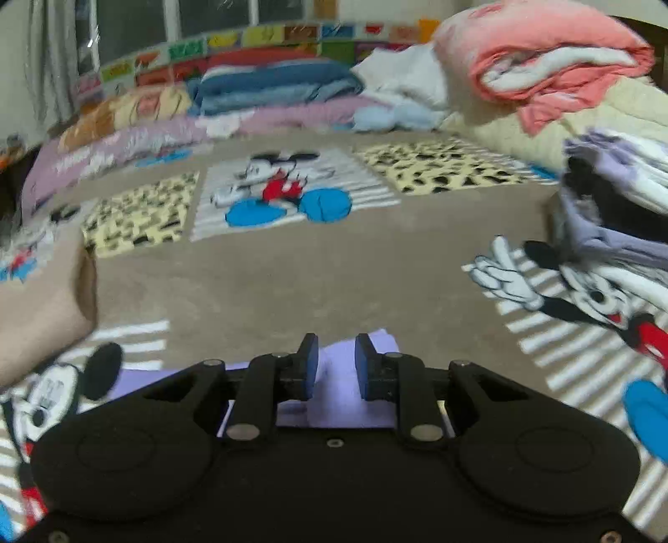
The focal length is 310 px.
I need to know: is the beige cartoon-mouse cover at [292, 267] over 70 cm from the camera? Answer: no
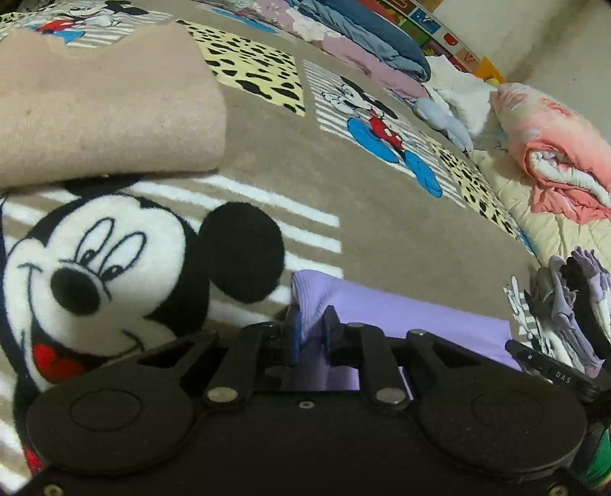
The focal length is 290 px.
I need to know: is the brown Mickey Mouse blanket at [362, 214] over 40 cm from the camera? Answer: no
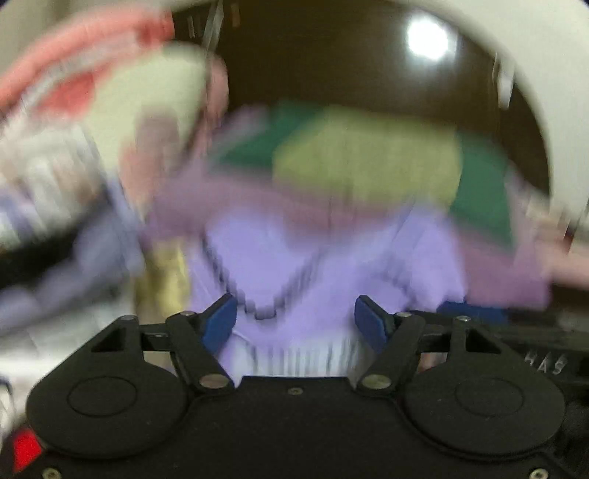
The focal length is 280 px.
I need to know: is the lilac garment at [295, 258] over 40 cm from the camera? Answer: no
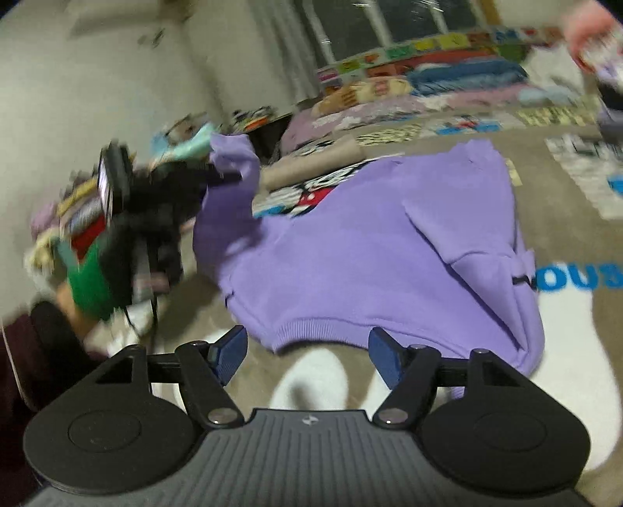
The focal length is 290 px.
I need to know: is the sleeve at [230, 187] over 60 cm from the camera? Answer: no
